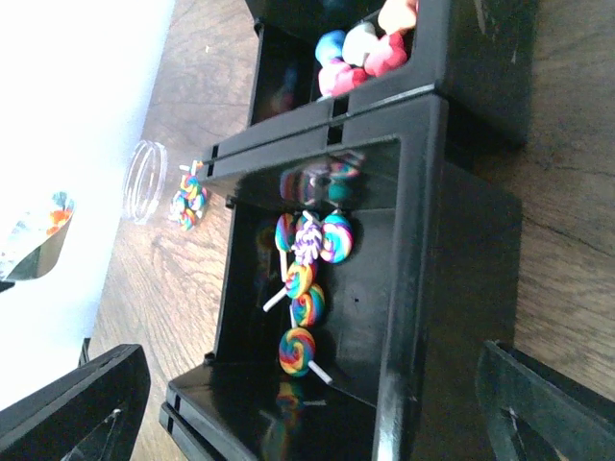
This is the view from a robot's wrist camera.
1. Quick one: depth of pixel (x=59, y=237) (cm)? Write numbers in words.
thirty-three centimetres
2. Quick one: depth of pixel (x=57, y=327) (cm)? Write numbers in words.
seventy-one centimetres
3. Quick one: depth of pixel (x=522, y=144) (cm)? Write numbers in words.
fifteen centimetres
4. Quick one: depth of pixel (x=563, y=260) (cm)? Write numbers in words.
thirteen centimetres
